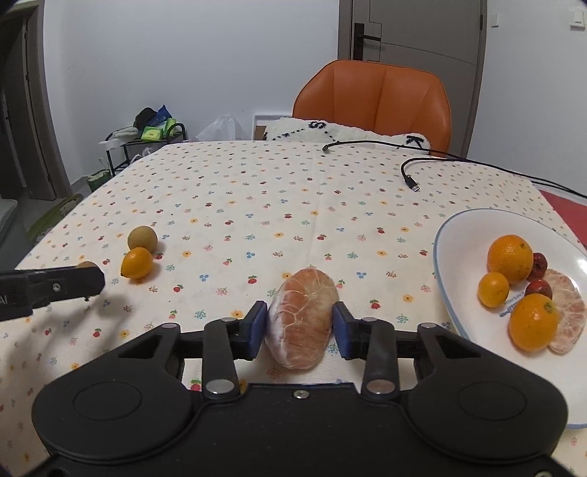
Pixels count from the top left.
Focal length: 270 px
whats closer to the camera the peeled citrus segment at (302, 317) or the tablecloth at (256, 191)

peeled citrus segment

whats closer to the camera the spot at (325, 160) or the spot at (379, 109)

spot at (325, 160)

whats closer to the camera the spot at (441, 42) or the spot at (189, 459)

spot at (189, 459)

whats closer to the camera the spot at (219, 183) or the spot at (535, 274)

spot at (535, 274)

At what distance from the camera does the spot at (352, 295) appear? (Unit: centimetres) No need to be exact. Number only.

19

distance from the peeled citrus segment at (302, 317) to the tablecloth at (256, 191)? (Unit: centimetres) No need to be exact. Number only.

21

